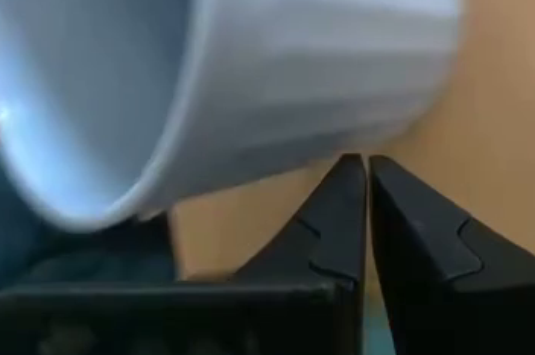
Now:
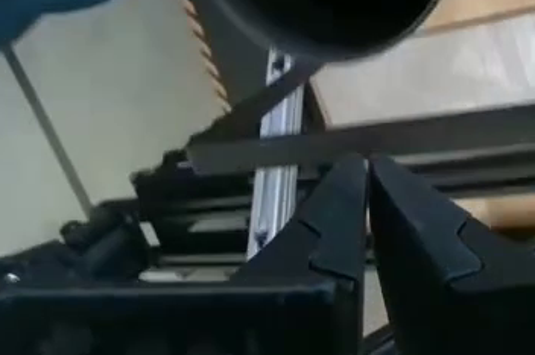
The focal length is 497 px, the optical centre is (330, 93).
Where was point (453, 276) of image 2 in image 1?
on the gripper
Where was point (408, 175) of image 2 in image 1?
on the gripper
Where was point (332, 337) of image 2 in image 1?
on the gripper
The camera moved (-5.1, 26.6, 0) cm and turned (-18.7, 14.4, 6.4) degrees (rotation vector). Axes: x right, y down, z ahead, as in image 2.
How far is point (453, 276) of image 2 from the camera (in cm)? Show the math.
Same point in image 1: it moves with the camera, so can't triangulate
Depth ≈ 6.0 cm
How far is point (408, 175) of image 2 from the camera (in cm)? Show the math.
Same point in image 1: it moves with the camera, so can't triangulate
Depth ≈ 9.3 cm
